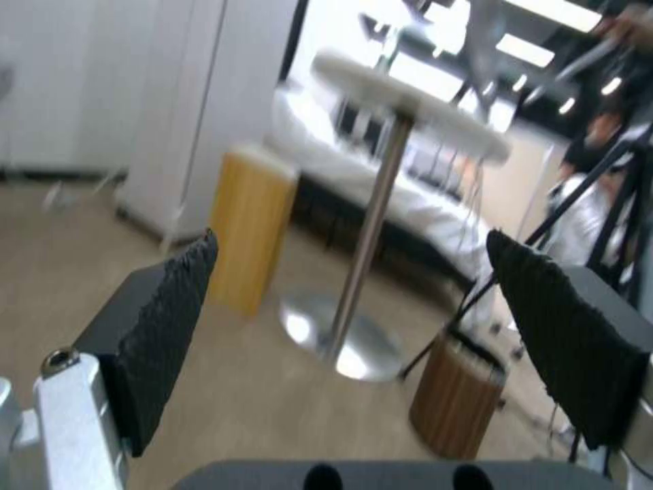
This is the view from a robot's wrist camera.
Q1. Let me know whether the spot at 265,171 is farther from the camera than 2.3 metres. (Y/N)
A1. N

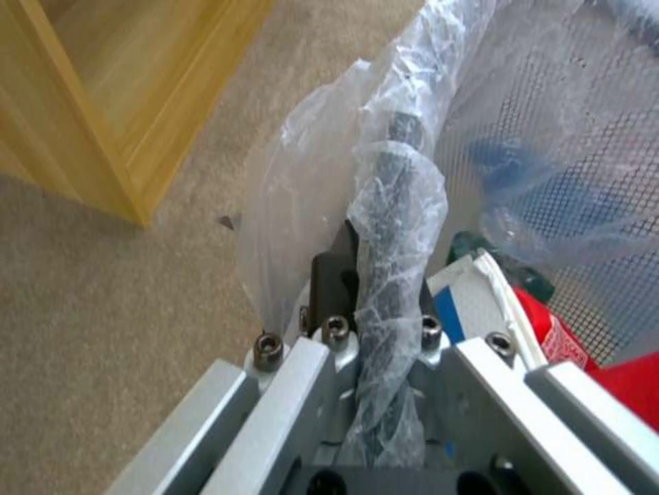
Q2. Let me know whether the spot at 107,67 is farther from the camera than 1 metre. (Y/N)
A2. N

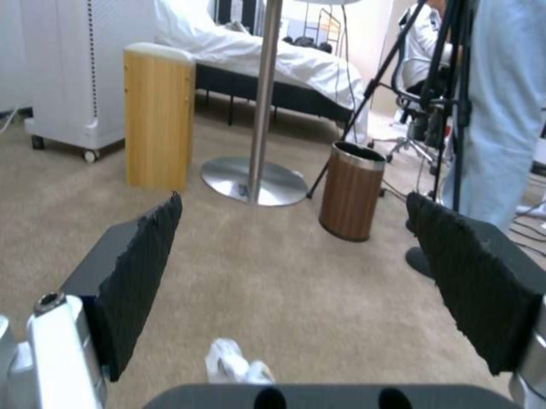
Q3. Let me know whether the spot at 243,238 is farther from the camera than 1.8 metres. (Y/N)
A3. N

